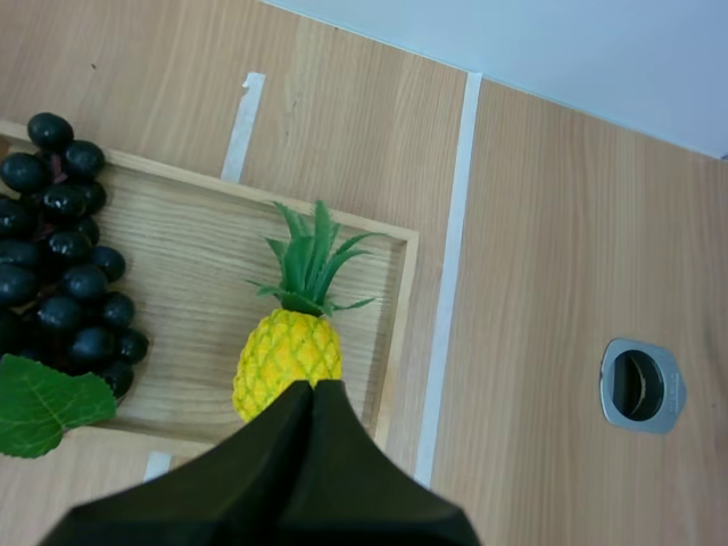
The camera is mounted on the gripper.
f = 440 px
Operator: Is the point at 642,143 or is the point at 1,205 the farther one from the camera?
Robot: The point at 642,143
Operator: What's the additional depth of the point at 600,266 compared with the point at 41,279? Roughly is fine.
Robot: 6in
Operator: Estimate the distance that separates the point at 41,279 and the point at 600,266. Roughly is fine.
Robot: 15in
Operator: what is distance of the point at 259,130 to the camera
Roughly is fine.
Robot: 12in
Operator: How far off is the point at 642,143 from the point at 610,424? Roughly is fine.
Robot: 10in
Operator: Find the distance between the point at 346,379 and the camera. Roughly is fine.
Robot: 11in
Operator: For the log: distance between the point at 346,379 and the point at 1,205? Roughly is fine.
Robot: 8in
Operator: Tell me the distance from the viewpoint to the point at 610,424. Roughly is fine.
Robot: 13in
